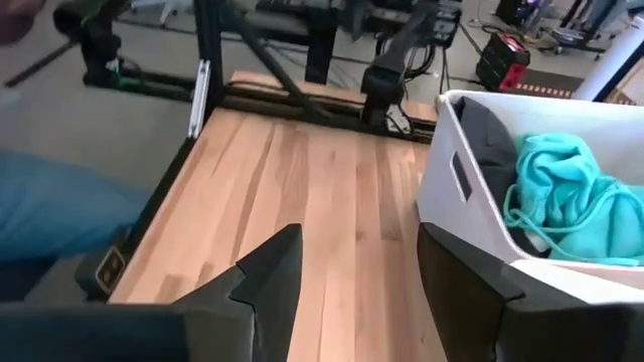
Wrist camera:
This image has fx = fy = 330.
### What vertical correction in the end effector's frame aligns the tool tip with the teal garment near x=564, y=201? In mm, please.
Shift 96 mm down.

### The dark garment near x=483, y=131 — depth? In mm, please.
477 mm or so.

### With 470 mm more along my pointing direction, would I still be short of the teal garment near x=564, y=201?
No

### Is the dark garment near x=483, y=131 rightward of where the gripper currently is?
Yes

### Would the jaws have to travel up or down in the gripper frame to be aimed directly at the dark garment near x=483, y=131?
It's down.

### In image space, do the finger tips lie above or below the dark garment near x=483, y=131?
In the photo, the finger tips are below the dark garment near x=483, y=131.

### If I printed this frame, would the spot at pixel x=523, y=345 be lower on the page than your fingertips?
Yes.

